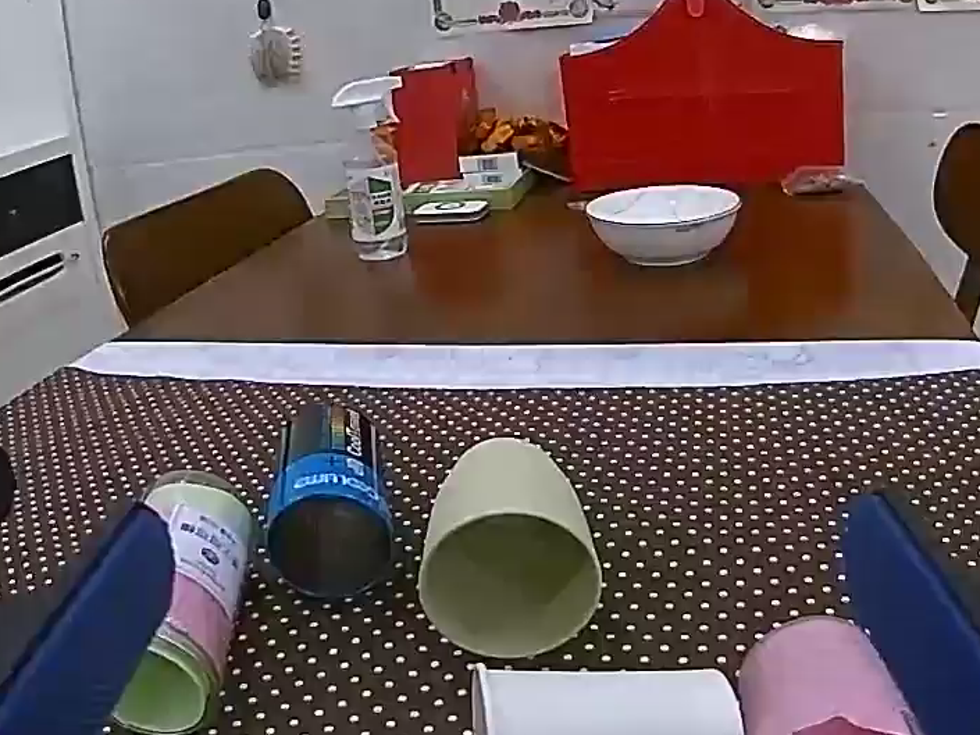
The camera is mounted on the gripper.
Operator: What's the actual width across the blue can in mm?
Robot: 59mm.
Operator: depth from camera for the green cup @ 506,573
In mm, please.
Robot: 389mm.
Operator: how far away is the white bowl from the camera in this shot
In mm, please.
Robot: 853mm.
